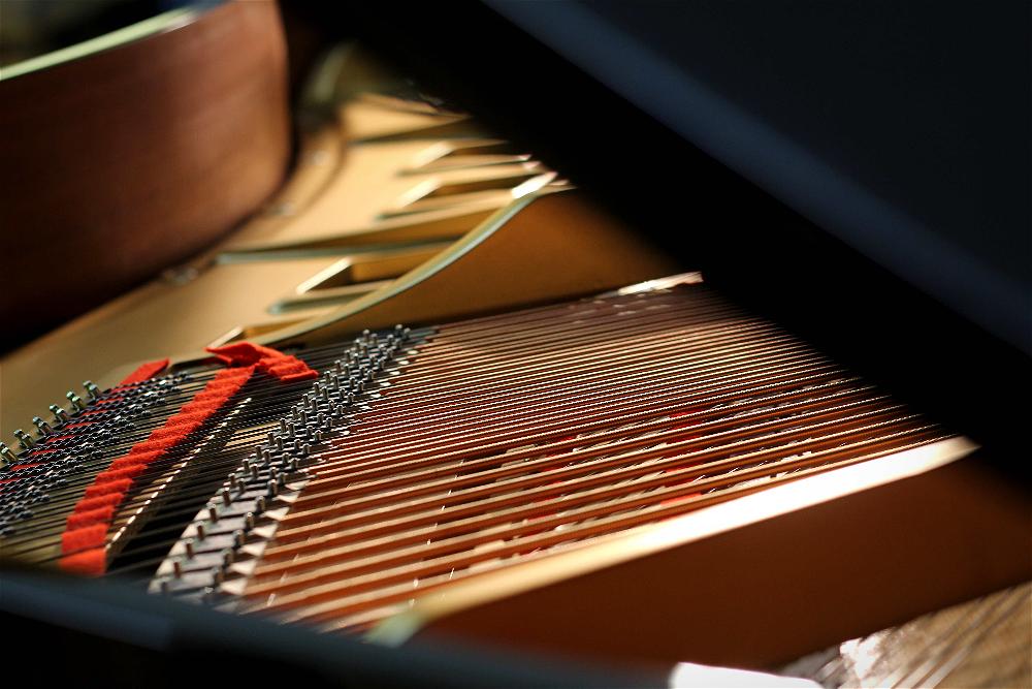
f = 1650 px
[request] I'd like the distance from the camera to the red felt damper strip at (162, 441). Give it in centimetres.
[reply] Roughly 122.0 centimetres.
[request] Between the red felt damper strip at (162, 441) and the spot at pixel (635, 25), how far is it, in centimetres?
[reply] Roughly 56.2 centimetres in a straight line.
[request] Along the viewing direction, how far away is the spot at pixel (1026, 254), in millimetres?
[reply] The depth is 801 millimetres.
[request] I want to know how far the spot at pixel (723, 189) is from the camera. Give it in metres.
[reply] Looks like 0.846 metres.
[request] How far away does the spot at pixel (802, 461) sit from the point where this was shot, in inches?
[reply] 43.8 inches.
